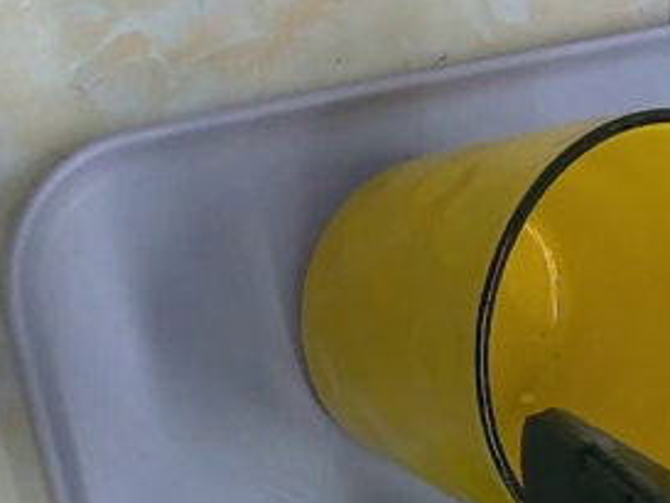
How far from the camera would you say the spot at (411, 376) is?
18.6 cm

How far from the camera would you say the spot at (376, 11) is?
25.7 cm

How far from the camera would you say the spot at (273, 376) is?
24.1 cm

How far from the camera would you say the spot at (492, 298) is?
16.7 cm

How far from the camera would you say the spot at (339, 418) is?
23.9 cm

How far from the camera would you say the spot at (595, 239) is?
24.4 cm

